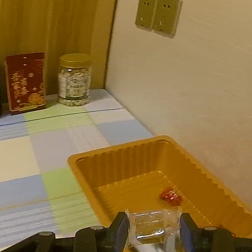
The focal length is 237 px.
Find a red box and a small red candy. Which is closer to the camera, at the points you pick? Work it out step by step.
Red box: at (26, 83), depth ≈ 52.7 cm
Small red candy: at (170, 196), depth ≈ 41.2 cm
Depths: 41.2 < 52.7
Closer to the camera: small red candy
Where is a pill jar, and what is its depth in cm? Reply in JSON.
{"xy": [74, 79], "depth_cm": 59.8}
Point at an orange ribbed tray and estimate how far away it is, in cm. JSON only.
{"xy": [129, 163], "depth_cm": 43.8}
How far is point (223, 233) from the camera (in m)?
0.098
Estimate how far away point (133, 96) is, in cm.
64.6
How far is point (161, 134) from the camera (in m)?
0.571
